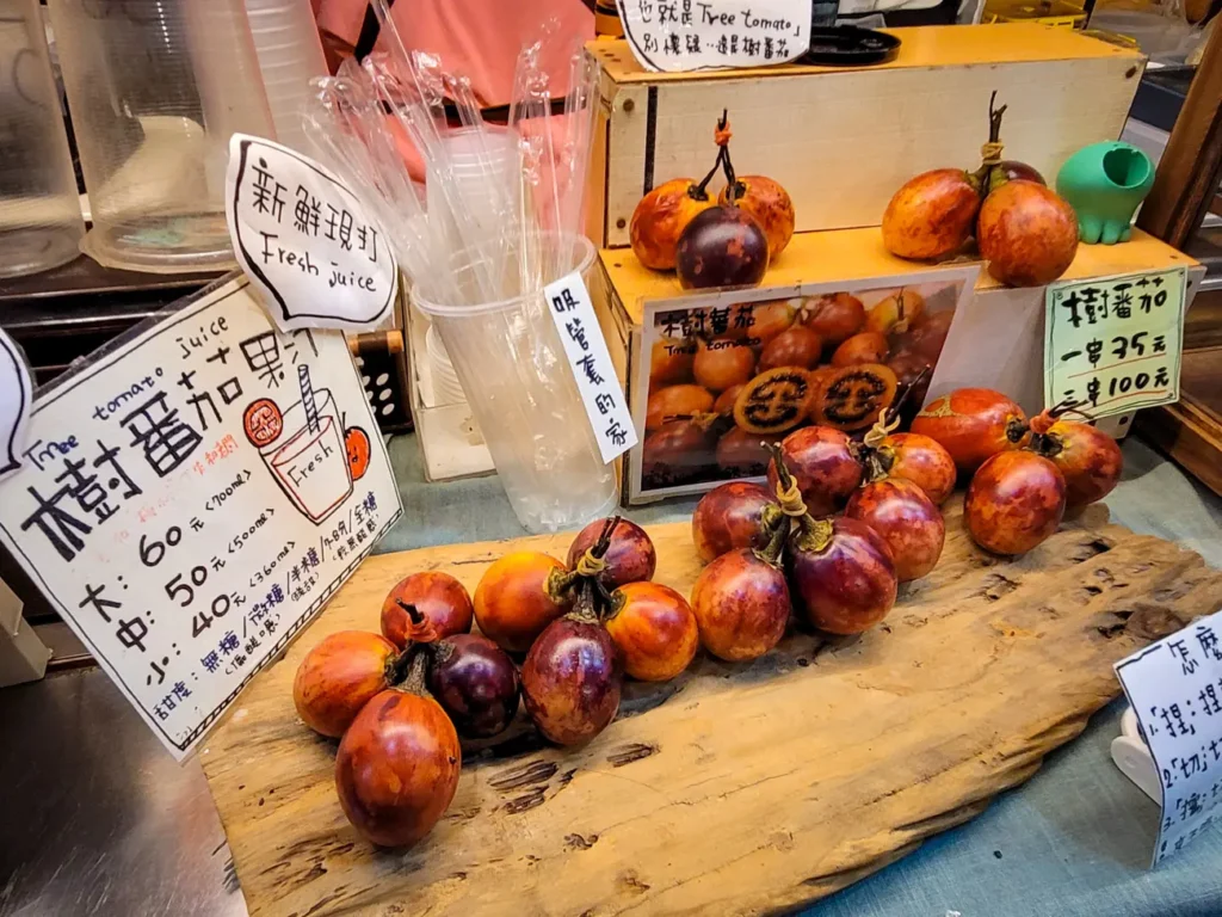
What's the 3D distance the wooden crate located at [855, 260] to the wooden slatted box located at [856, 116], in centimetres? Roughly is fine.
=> 9 centimetres
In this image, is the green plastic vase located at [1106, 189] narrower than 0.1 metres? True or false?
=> true
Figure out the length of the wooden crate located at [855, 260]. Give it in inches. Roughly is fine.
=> 14 inches
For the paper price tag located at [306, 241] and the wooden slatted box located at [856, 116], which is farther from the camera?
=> the wooden slatted box
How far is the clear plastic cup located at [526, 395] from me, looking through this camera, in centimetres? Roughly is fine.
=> 66 centimetres
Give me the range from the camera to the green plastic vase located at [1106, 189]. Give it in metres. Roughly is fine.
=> 0.72 metres
